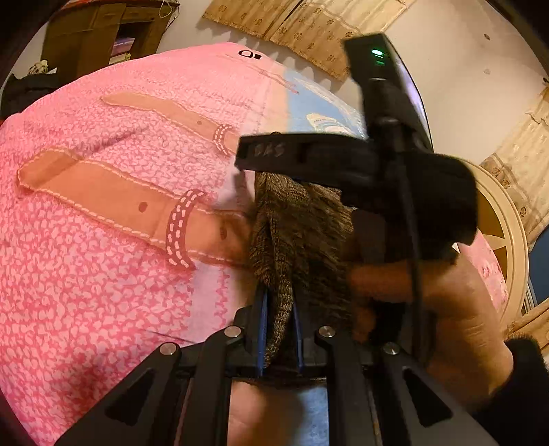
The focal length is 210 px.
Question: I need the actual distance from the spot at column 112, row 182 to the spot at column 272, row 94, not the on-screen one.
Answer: The spot at column 112, row 182 and the spot at column 272, row 94 sit about 37.4cm from each other.

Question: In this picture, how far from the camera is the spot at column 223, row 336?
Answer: The estimated depth of the spot at column 223, row 336 from the camera is 7.2cm.

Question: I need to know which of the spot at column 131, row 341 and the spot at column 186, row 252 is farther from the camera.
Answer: Measured from the camera, the farther of the spot at column 131, row 341 and the spot at column 186, row 252 is the spot at column 186, row 252.

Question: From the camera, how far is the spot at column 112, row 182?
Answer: In camera coordinates, the spot at column 112, row 182 has a depth of 9.6cm.

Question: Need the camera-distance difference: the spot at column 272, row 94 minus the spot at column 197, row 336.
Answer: Along the viewing axis, the spot at column 272, row 94 lies beyond the spot at column 197, row 336 by 27.0cm.

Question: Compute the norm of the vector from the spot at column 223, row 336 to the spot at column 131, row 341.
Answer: The segment joining the spot at column 223, row 336 and the spot at column 131, row 341 has a length of 4.3cm.

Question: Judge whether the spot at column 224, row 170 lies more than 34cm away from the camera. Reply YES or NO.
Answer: NO.

